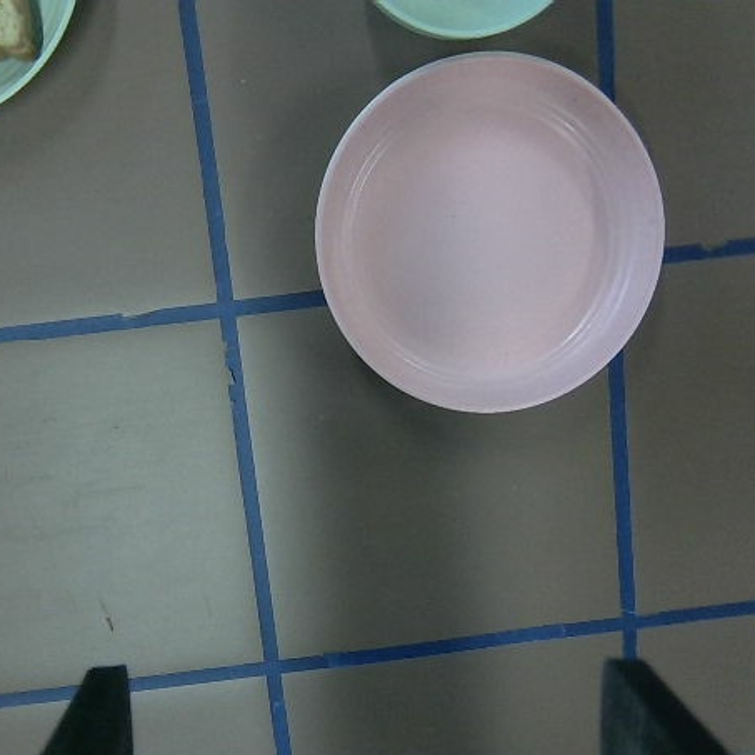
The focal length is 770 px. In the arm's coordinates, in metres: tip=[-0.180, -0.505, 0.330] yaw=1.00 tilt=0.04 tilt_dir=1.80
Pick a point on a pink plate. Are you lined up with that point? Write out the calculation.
Pink plate: pixel (490, 217)
Where the gripper would land: (311, 448)
Gap right in the picture ≈ 0.110 m
Gap up in the picture ≈ 0.141 m
Picture right, in the arm's axes = (cos(yaw), sin(yaw)) = (cos(1.00), sin(1.00)) = (0.540, 0.841)
Picture up, in the arm's axes = (-sin(yaw), cos(yaw)) = (-0.841, 0.540)
Move = gap right × picture right + gap up × picture up = 0.110 × (0.540, 0.841) + 0.141 × (-0.841, 0.540) = (-0.059, 0.169) m
New position = tip + move = (-0.180, -0.505) + (-0.059, 0.169) = (-0.239, -0.336) m
Distance to move = √((-0.059)² + 0.169²) = 0.179 m
Lined up (within 0.02 m)? 0.179 ≥ 0.02, so no
